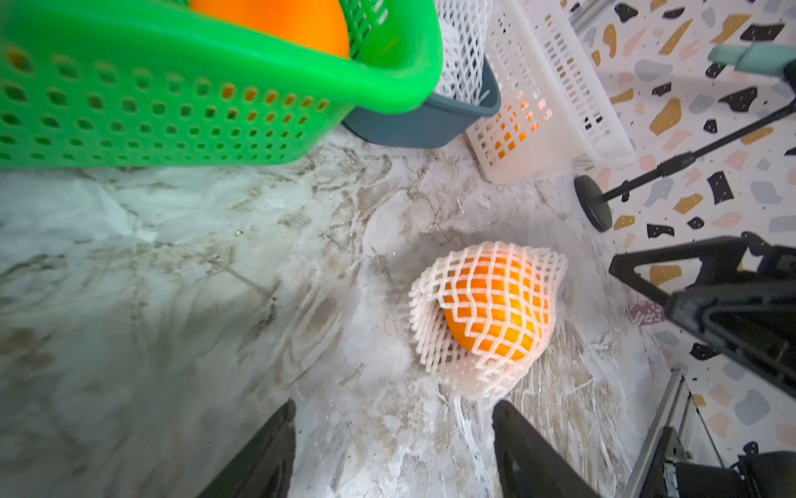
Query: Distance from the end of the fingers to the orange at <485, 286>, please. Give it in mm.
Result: 100 mm
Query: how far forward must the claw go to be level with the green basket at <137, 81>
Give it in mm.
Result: 26 mm
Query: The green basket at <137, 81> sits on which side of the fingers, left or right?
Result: left
